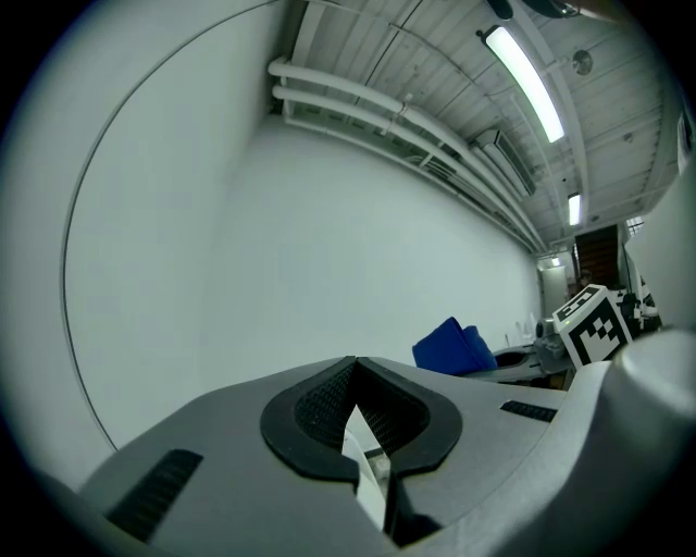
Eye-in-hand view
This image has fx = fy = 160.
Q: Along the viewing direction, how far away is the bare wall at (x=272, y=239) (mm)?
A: 933
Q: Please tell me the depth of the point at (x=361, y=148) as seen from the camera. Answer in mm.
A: 1348
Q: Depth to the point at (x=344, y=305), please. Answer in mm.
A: 1050
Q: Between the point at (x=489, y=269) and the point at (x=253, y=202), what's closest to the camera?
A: point at (x=253, y=202)
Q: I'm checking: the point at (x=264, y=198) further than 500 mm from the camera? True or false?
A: True.
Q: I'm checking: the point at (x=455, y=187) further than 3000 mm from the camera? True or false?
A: False.
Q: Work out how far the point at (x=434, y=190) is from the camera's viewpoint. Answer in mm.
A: 1654
